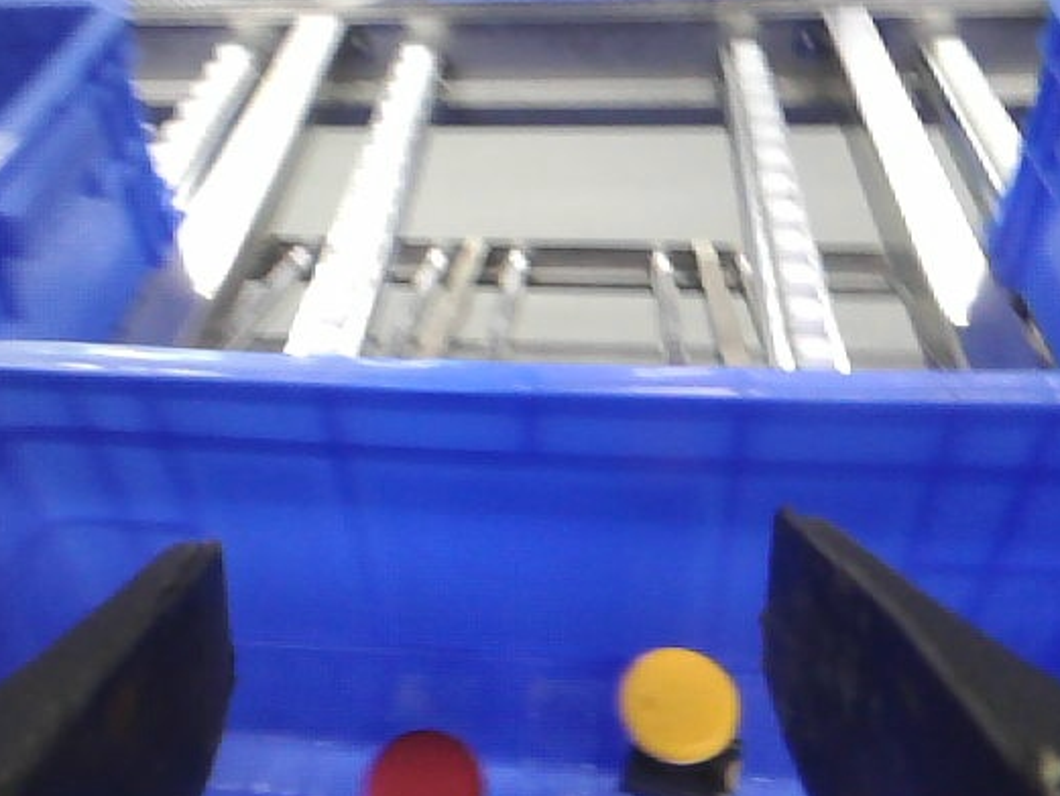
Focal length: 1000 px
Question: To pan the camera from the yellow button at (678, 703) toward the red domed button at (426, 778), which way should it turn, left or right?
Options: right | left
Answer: left

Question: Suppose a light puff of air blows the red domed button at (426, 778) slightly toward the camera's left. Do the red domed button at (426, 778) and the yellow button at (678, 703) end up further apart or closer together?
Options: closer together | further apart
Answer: further apart

